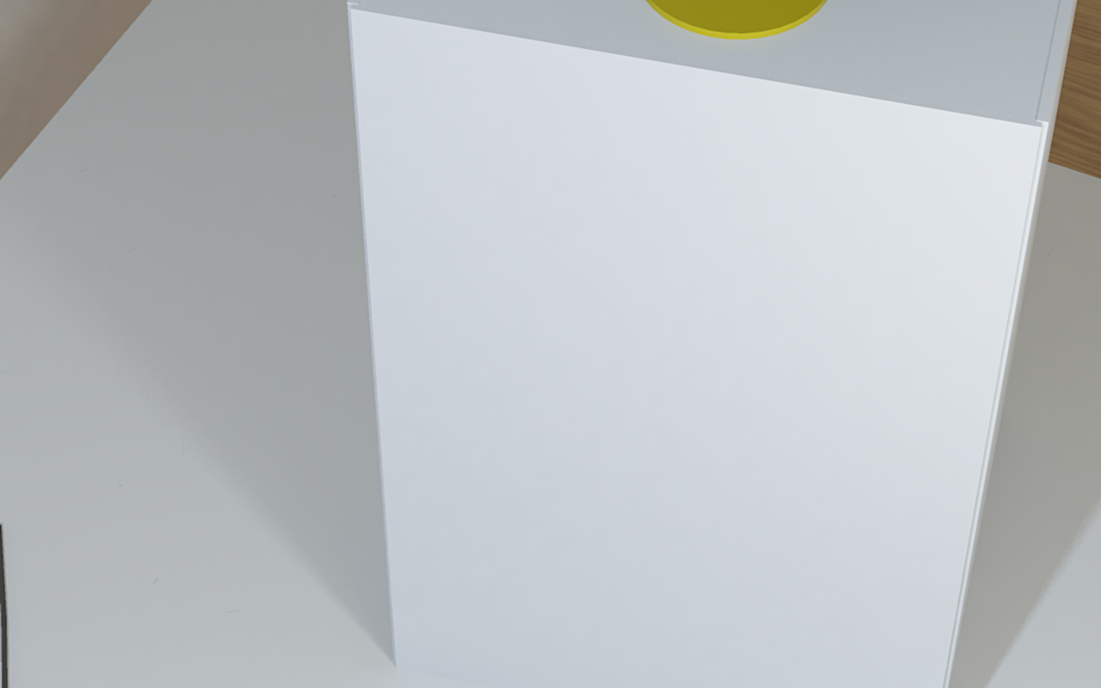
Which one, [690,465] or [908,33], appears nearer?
[908,33]

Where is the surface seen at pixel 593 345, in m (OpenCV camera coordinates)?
(0.023, 0.001, 1.527)

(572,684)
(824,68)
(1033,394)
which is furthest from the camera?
(1033,394)

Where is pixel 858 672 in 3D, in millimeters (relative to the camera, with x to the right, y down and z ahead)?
(176, 188, 1684)

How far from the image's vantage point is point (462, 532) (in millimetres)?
1678

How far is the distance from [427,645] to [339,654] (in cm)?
6.5

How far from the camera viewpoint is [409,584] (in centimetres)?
172.9

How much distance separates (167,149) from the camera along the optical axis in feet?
6.860

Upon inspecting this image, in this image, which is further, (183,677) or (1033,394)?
(1033,394)

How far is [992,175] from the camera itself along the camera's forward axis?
1367 millimetres

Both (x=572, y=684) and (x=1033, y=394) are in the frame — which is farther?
(x=1033, y=394)

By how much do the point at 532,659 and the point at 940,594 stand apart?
27.1 centimetres

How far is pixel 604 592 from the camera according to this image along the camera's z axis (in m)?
1.687

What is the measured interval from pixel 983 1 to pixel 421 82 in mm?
270

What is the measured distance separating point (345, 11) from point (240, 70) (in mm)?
97

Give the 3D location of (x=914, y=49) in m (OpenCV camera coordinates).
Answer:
(0.170, -0.137, 1.370)

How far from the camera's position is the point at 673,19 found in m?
1.380

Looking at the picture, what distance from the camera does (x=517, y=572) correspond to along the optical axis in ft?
5.556

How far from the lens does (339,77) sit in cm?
213.9

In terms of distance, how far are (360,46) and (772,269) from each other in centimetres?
23.1

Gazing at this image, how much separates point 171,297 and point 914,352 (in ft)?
2.257

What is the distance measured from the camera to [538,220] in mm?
1466

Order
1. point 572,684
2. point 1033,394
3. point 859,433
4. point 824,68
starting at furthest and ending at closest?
point 1033,394
point 572,684
point 859,433
point 824,68
